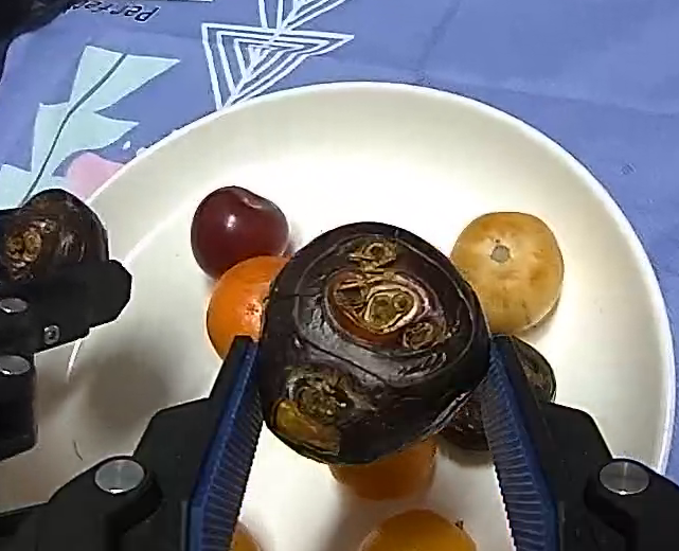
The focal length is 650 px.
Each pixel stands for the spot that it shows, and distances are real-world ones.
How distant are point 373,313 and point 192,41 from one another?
32.6 centimetres

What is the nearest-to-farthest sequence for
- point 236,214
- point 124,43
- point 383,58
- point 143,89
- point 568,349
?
1. point 568,349
2. point 236,214
3. point 383,58
4. point 143,89
5. point 124,43

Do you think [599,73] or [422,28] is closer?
[599,73]

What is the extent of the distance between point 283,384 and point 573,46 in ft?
0.881

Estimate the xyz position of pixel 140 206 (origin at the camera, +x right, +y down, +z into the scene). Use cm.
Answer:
(-9.1, -3.0, 28.6)

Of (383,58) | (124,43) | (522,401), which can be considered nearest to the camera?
(522,401)

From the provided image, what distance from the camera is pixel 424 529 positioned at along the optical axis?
177mm

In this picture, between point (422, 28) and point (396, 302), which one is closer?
point (396, 302)

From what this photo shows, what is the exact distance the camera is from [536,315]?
212 mm

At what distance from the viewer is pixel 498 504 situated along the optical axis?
0.202 m

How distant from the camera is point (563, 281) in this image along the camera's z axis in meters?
0.213

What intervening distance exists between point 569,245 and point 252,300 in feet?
0.372

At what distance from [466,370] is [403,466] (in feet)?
0.296

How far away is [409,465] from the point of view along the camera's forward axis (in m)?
0.192

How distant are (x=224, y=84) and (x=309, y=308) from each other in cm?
27.3

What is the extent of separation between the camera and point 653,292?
0.193 m

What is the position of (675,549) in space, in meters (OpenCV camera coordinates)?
(0.038, 0.033, 0.064)

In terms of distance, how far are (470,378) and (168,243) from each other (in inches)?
8.06

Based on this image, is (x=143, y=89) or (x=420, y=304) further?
(x=143, y=89)

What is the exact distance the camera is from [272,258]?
0.756 ft

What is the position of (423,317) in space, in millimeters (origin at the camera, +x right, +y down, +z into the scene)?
(14, 7, 111)

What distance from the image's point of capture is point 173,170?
0.946 ft

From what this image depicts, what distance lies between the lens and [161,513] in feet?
0.258
